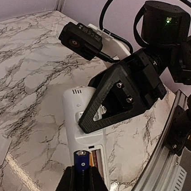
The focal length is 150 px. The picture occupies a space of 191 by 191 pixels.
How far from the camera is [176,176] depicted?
1.049 ft

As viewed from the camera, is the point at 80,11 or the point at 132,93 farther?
the point at 80,11

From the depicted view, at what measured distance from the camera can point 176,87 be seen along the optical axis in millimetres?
583

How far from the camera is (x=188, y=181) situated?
31.9cm

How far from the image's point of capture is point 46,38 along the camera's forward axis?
491 millimetres

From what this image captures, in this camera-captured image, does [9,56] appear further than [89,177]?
Yes

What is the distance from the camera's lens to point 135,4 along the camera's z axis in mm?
523

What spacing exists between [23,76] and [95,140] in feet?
0.924

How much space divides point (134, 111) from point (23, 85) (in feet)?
0.912

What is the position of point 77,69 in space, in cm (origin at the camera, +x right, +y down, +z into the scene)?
(-5.3, -7.6, 44.0)

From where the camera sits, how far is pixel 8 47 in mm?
402

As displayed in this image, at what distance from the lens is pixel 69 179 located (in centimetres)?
7.3

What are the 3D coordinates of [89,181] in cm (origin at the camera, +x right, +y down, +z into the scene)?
(-0.3, 5.3, 8.4)

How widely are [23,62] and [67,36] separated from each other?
26.9cm

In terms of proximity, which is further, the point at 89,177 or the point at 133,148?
the point at 133,148

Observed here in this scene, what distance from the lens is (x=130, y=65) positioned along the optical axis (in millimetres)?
178

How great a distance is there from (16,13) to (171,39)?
0.653 meters

